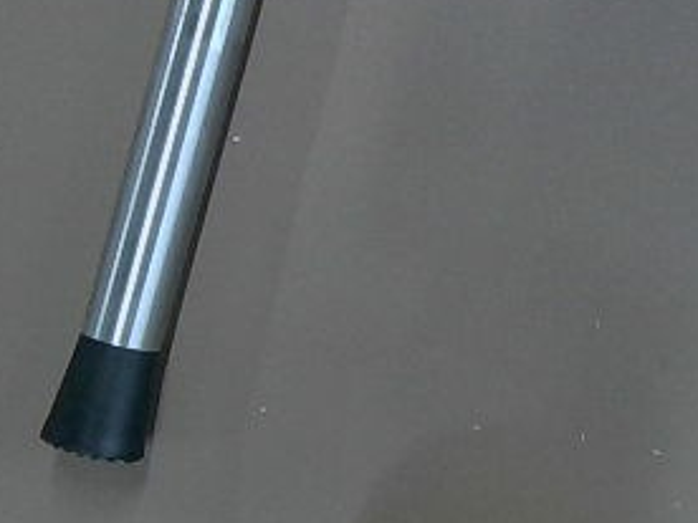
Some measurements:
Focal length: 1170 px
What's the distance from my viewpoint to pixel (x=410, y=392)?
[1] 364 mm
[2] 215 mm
[1] 364 mm

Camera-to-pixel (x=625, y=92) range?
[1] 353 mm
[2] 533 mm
[1] 353 mm

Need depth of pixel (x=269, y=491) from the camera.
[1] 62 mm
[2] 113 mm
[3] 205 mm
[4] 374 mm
[4] 374 mm

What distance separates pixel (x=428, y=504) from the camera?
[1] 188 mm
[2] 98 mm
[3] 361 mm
[3] 361 mm

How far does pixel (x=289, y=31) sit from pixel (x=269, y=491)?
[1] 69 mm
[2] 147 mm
[2] 147 mm

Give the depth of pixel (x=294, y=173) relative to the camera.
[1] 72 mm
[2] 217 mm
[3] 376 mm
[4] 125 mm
[3] 376 mm

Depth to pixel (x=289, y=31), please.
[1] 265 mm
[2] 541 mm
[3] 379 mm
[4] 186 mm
[3] 379 mm

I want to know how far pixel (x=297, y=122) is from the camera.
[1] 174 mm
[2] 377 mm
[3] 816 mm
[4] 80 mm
[2] 377 mm

